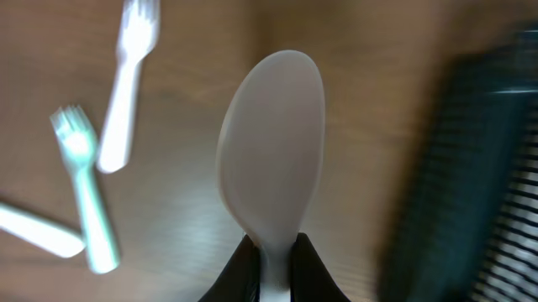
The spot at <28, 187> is 0 mm above the table.
